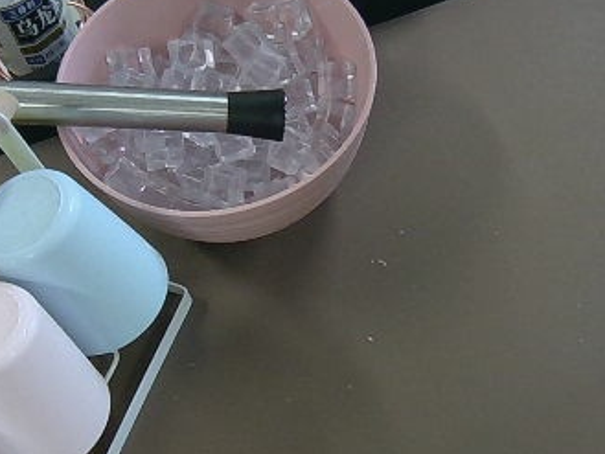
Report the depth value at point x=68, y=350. Approx. 42.4 cm.
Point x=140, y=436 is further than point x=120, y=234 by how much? Approx. 7.7 cm.
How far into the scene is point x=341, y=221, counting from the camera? Approx. 59.3 cm.
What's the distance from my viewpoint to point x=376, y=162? Approx. 61.5 cm.
